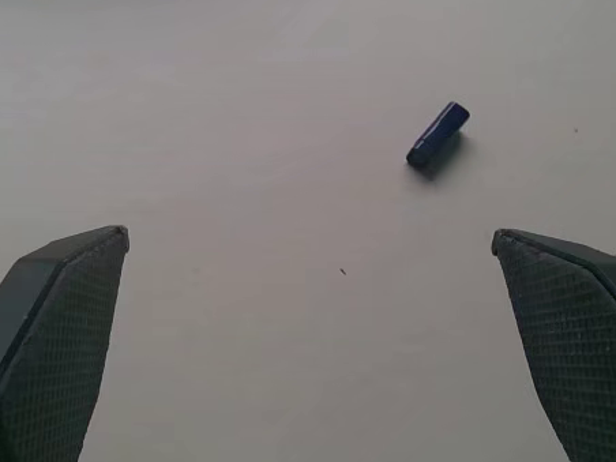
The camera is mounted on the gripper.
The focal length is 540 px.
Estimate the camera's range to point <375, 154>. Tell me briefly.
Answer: Roughly 212 millimeters from the viewpoint.
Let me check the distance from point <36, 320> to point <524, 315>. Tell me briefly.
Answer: I get 78 millimeters.
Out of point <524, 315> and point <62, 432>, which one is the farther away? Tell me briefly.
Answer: The farther one is point <524, 315>.
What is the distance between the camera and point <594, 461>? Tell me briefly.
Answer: It's about 77 millimeters away.
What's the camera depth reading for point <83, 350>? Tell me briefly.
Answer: 77 millimeters from the camera.
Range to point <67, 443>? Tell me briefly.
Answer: That's 71 millimeters.
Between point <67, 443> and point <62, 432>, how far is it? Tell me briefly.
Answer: 3 millimeters
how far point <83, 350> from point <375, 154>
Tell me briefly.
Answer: About 155 millimeters, straight-line.
